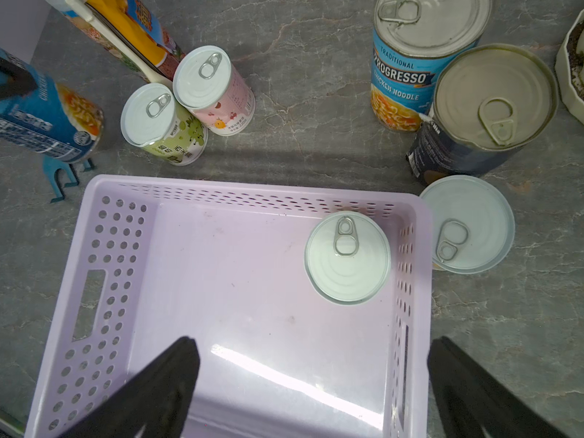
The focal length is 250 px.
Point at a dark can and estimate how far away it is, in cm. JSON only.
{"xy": [497, 101], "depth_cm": 16.7}
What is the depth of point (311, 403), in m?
0.254
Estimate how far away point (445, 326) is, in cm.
24.2
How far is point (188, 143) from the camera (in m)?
0.308
